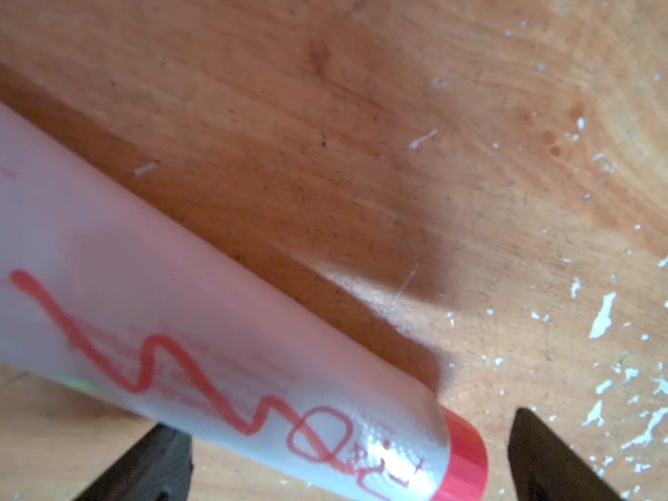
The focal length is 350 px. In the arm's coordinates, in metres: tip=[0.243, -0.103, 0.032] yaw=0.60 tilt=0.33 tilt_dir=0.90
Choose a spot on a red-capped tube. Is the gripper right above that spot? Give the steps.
Red-capped tube: at (112, 276)
Going straight down, the gripper lands at: (345, 428)
Gap right in the image: about -0.042 m
Gap up in the image: about 0.053 m
Image right, in the arm's axes = (cos(yaw), sin(yaw)) = (cos(0.60), sin(0.60)) = (0.825, 0.565)
Image up, in the arm's axes = (-sin(yaw), cos(yaw)) = (-0.565, 0.825)
Move = gap right * image right + gap up * image up = -0.042 * (0.825, 0.565) + 0.053 * (-0.565, 0.825) = (-0.065, 0.020) m
Goal = tip + move = (0.243, -0.103) + (-0.065, 0.020) = (0.178, -0.083) m
Distance to move = sqrt((-0.065)^2 + 0.020^2) = 0.068 m
Lined up (within 0.02 m)? 0.068 >= 0.02, so no
